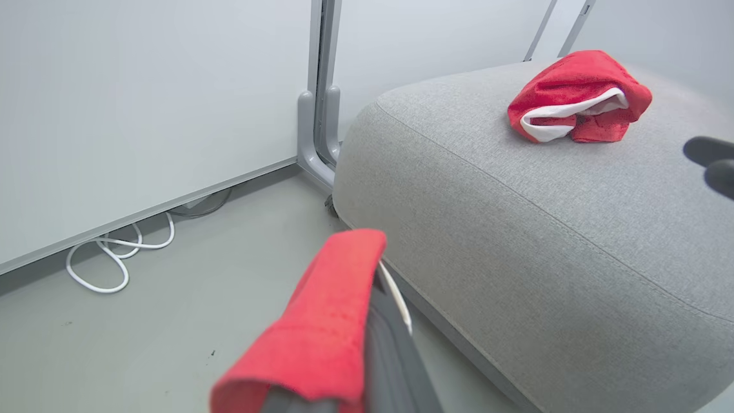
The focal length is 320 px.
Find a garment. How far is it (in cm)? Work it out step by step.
Position in the image: (582, 99)
Endpoints: (548, 141), (616, 61)
Size in pixels = sqrt((616 - 548)^2 + (141 - 61)^2) = 105 px
True size: about 11.7 cm
Distance from the camera = focal length * true size / size in pixels = 320 * 11.7 / 105 = 35.7 cm
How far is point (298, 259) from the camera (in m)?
0.66
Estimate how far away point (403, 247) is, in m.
0.48
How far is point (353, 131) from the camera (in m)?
0.51
